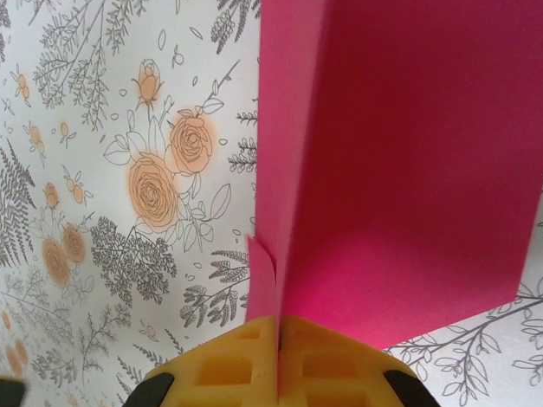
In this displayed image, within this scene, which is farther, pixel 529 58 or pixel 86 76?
pixel 86 76

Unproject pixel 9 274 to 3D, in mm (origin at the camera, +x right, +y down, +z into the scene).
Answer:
(-259, 71, 333)

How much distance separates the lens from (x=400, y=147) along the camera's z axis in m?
0.098

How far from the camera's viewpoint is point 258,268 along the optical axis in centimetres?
14.7

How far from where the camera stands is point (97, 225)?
220 millimetres

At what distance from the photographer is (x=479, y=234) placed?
0.316 ft

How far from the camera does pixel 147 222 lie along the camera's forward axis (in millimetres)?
188

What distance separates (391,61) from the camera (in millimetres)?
94

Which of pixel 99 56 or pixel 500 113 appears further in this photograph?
pixel 99 56

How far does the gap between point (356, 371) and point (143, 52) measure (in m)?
0.164

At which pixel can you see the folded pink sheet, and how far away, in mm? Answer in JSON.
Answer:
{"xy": [401, 170], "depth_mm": 100}

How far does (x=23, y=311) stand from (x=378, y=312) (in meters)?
0.362

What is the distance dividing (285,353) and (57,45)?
0.740 feet

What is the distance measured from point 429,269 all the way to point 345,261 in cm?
2.6

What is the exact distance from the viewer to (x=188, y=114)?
0.507 ft

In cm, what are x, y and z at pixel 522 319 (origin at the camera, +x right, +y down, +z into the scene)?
(7.4, 3.4, 9.8)

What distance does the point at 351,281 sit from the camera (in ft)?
0.382

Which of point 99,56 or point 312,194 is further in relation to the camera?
point 99,56
